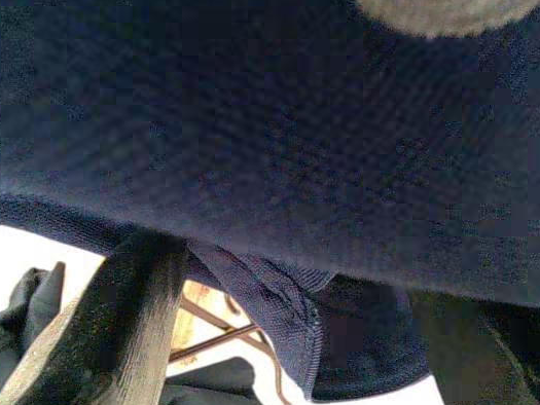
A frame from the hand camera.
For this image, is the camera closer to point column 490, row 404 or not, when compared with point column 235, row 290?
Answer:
Yes.
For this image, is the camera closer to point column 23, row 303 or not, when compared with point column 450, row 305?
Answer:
No.
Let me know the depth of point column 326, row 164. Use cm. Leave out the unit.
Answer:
5.7
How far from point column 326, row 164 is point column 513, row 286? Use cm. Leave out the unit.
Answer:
3.3
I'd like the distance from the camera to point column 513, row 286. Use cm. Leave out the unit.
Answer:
6.0
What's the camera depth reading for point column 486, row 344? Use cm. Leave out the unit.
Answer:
6.5
